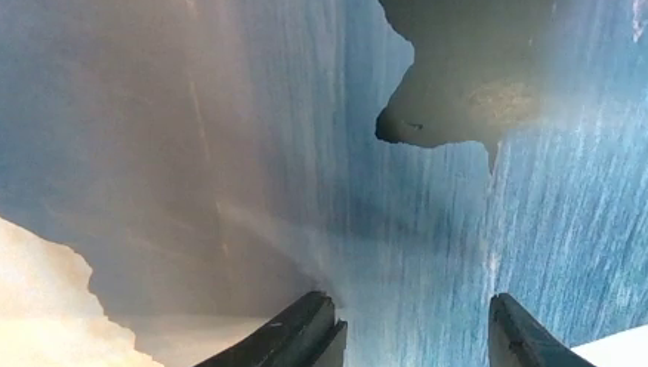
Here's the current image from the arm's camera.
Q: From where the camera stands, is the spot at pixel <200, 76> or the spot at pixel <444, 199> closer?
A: spot at pixel <200, 76>
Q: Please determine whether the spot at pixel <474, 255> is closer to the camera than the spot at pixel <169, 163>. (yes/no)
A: No.
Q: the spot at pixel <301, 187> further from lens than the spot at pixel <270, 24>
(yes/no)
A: Yes.
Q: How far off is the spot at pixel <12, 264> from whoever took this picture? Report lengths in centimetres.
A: 12.6
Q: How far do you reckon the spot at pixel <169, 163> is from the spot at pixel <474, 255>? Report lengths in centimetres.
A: 7.4
